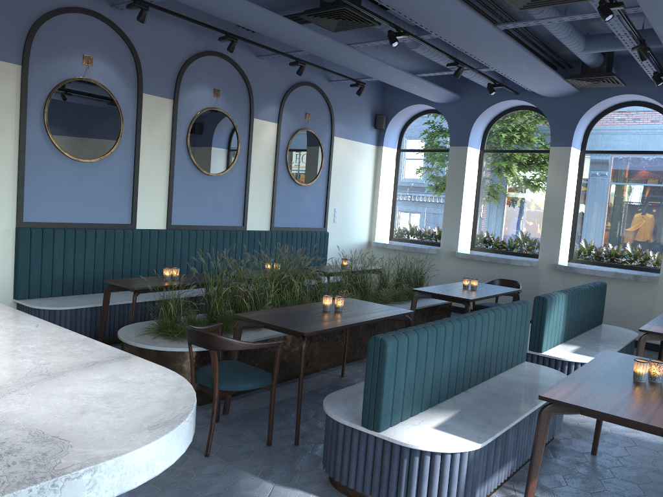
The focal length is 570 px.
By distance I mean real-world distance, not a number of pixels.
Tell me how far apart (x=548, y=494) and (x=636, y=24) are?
18.0ft

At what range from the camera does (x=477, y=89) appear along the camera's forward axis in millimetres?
9054

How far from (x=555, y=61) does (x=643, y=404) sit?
20.4 ft

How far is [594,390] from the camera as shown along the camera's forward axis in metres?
3.01

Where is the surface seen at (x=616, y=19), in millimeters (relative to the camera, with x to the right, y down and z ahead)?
(2587, -2087, 5220)

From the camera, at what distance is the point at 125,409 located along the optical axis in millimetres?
1365

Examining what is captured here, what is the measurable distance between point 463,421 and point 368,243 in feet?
23.5

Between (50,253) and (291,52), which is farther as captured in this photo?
(291,52)

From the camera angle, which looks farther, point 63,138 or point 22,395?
point 63,138

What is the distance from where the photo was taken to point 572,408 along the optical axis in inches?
108

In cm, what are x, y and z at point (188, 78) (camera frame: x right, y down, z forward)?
(-172, -204, 690)

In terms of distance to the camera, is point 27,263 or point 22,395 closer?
point 22,395

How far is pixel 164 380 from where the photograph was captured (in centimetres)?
159

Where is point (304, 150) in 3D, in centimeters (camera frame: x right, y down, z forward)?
(-41, -148, 867)

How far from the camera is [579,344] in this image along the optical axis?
5531mm

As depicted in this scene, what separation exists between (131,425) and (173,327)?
3351mm

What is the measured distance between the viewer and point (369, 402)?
3026 millimetres

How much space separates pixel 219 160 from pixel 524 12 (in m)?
4.02

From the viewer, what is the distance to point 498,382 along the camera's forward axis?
160 inches

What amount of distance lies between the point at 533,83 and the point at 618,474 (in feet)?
17.4

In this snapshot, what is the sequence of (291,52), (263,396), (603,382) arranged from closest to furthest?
(603,382) → (263,396) → (291,52)

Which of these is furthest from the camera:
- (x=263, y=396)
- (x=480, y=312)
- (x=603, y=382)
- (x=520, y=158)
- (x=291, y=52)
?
(x=520, y=158)

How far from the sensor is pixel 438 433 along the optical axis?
306cm
